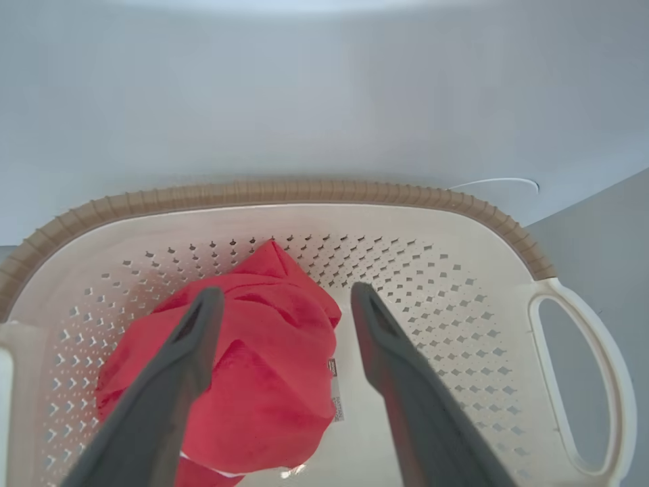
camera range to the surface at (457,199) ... 223 mm
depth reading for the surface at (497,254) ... 226 mm
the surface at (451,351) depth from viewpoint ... 257 mm
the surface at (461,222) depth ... 230 mm
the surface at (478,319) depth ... 242 mm
